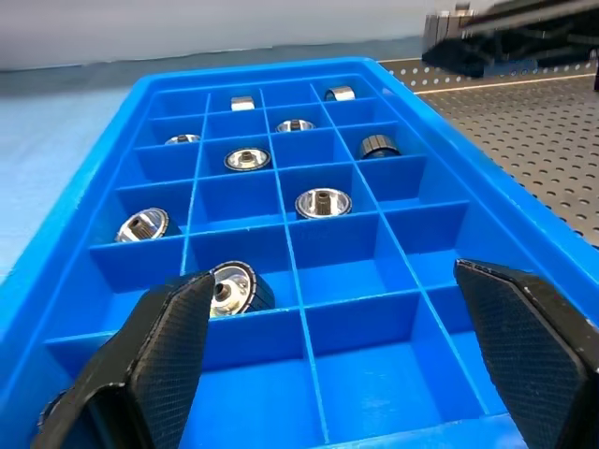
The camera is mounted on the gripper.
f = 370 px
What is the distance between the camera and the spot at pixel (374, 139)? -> About 10.7 inches.
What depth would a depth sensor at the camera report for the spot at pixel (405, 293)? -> About 6.1 inches.
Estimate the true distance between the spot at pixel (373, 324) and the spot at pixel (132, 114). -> About 9.6 inches.
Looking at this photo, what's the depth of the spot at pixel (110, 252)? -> About 7.4 inches.
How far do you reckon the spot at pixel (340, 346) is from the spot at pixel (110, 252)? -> About 4.9 inches.
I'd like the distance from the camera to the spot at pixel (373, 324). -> About 6.6 inches.
